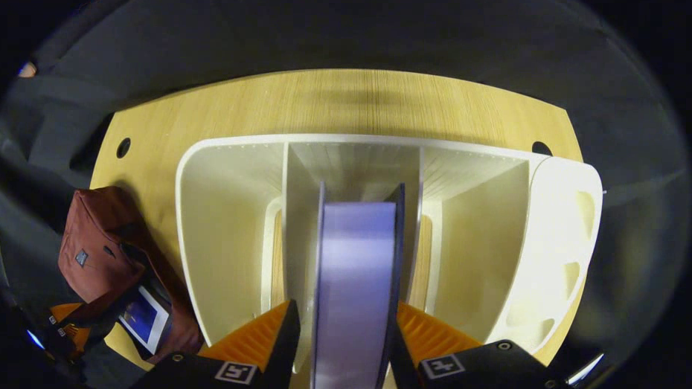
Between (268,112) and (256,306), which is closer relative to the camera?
(256,306)

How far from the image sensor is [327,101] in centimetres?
35.1

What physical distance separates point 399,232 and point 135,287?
428 millimetres

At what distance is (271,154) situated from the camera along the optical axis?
165mm

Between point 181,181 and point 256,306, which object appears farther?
point 256,306

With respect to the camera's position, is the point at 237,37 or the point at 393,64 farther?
the point at 393,64

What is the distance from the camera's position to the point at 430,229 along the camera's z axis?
298 mm

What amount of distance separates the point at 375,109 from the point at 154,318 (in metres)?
0.531

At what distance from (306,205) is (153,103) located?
51.6 cm

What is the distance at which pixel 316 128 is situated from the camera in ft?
1.125

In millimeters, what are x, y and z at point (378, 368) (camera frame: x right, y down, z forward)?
(21, 112, 102)

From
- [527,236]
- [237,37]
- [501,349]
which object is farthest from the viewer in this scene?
[237,37]

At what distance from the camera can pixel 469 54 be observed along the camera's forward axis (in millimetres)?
241

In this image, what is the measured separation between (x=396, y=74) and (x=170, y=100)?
461 millimetres

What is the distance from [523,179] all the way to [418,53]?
0.252 m

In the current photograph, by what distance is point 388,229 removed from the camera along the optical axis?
0.423 ft

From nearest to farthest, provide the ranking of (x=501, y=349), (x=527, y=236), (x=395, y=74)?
(x=501, y=349) < (x=527, y=236) < (x=395, y=74)

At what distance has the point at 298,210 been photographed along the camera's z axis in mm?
177

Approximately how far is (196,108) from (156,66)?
0.481 ft

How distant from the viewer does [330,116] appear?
346 millimetres

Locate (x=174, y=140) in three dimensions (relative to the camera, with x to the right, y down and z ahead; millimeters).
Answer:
(-318, -120, 355)

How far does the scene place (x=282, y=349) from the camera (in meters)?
0.088

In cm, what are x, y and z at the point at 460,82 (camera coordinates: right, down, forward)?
(20.8, -23.0, 35.0)
